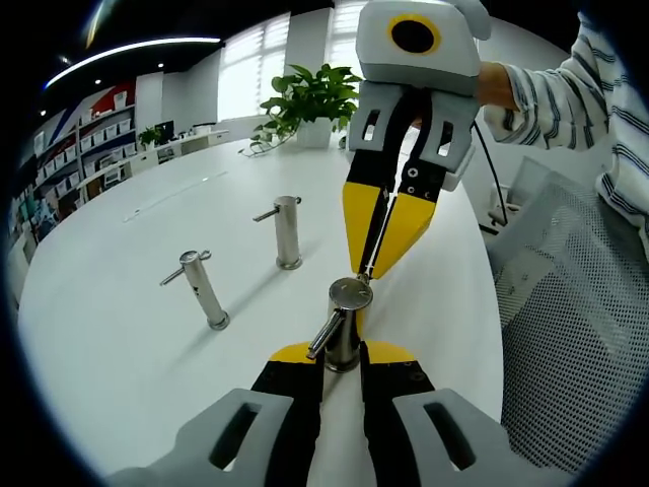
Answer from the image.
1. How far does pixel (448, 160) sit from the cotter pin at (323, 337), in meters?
0.11 m
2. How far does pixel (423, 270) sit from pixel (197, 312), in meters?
0.22 m
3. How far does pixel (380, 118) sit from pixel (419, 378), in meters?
0.14 m
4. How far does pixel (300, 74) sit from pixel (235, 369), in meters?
0.88 m
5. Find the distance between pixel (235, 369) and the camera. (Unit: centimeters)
11 cm
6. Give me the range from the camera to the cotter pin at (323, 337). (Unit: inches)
3 in
